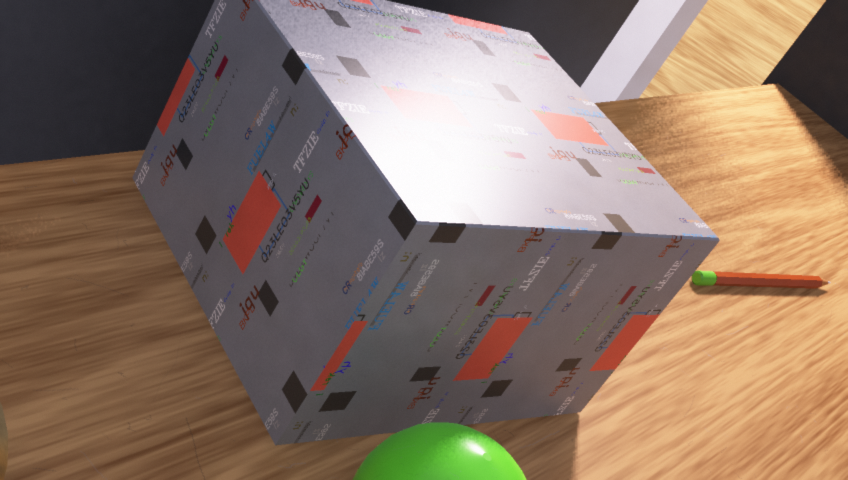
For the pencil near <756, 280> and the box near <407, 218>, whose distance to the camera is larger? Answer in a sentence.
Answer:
Between the pencil near <756, 280> and the box near <407, 218>, the object deeper in the scene is the pencil.
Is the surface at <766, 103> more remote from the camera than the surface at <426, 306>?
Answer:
yes
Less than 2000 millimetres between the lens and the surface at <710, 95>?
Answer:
yes
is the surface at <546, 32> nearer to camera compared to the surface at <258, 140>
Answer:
no
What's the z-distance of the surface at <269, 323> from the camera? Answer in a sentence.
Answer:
Relative to the camera, the surface at <269, 323> sits at a depth of 382 millimetres.
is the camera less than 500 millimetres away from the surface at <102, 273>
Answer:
yes
